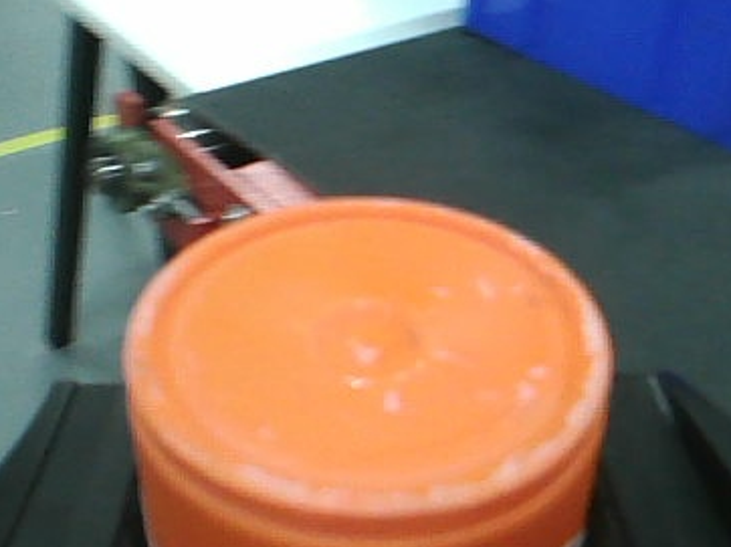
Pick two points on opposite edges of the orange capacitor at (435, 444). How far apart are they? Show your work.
True span ≈ 4.1 cm
Opposite edges: (134, 444), (602, 444)
Span in pixels = 602 - 134 = 468 px
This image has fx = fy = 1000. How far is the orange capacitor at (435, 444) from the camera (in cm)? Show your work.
Distance = focal length · true span / span in pixels = 1000 · 4.1 / 468 = 8.8 cm
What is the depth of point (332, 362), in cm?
9.3
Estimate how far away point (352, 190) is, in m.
0.74
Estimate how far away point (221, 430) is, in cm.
8.5
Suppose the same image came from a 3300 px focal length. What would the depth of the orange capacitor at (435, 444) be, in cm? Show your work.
Distance = focal length · true span / span in pixels = 3300 · 4.1 / 468 = 28.9 cm
